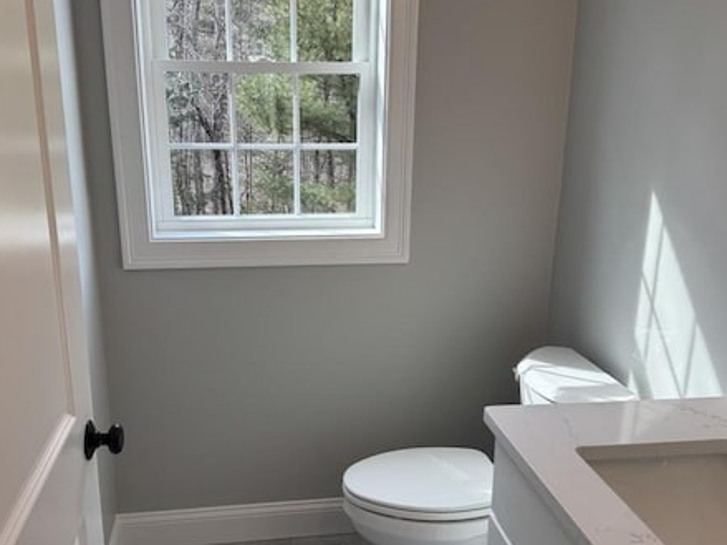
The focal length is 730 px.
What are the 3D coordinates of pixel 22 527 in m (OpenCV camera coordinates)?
(-0.41, 0.30, 0.84)

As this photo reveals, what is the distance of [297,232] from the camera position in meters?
2.30

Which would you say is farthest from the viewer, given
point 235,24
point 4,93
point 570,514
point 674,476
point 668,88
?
point 235,24

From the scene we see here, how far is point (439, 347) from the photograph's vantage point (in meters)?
2.44

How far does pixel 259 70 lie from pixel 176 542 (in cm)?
157

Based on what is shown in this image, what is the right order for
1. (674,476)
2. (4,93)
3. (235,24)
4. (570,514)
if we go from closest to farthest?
(4,93) < (570,514) < (674,476) < (235,24)

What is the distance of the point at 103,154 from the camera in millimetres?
2104

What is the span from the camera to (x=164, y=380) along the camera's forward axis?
2.29m

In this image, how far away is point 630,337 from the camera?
195 centimetres

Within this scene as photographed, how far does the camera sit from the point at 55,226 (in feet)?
3.43

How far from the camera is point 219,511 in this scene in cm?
242

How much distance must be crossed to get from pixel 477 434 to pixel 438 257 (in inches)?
25.6

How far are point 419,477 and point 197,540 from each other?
90 centimetres

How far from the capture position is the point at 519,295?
2438mm

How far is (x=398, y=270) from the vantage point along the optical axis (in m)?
2.35

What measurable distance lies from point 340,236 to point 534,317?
72cm

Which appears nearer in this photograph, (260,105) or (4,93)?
(4,93)

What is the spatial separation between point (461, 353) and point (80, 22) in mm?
1528

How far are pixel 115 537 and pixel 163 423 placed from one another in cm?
39

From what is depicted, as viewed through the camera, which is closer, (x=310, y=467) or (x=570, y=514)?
(x=570, y=514)

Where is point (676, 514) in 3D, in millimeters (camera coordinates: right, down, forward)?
(535, 414, 1250)

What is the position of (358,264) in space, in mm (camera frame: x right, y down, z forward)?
(-17, -25, 2318)

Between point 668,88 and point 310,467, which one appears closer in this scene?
point 668,88
